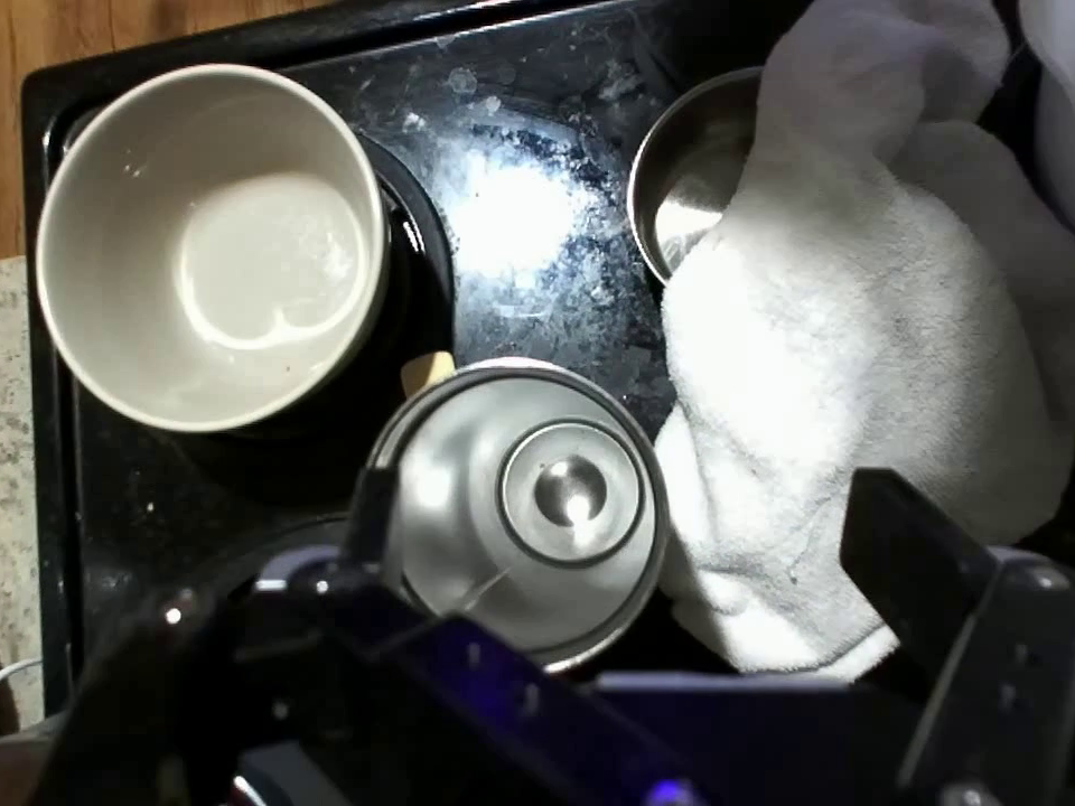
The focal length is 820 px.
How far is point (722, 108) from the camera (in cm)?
35.7
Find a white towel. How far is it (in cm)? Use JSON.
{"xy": [840, 371], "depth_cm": 31.0}
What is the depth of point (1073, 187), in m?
0.29
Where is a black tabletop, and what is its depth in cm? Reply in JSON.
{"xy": [561, 95], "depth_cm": 40.5}
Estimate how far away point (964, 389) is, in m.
0.29
